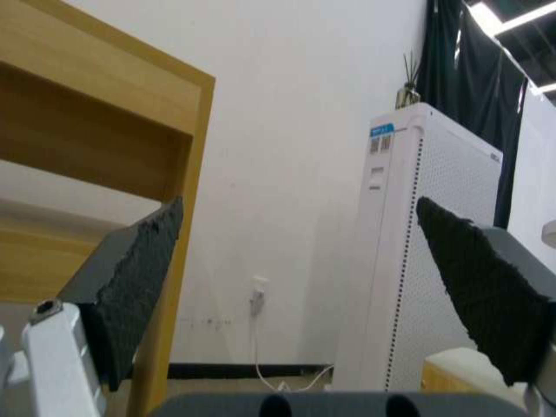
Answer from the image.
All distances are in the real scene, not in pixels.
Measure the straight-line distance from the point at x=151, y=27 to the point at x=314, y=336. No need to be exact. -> about 1423 mm
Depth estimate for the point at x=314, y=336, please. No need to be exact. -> about 1628 mm
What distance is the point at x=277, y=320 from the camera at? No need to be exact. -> about 1498 mm
